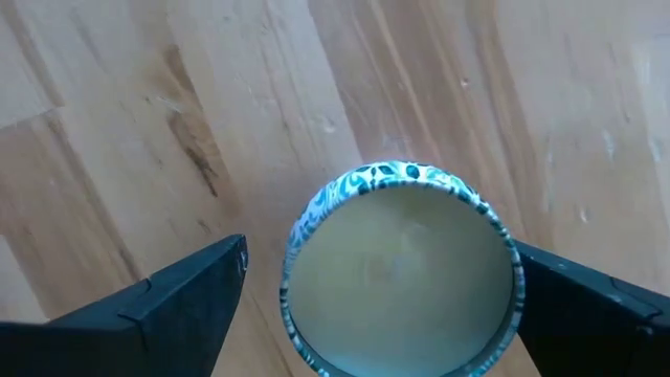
**Question:** Which is closer to the camera if you compare the spot at pixel [610, 325] and the spot at pixel [185, 87]?
**Answer:** the spot at pixel [610, 325]

**Question:** How far off is the spot at pixel [177, 40] from the spot at pixel [136, 115] (centimetres)?
**Answer:** 2.9 cm

**Question:** Can you measure the spot at pixel [500, 129] to the spot at pixel [56, 238] (centimetres)?
**Answer:** 16.2 cm

**Question:** What's the distance to the spot at pixel [177, 40] from the camera position (centimetres)?
**Answer:** 10.9 cm

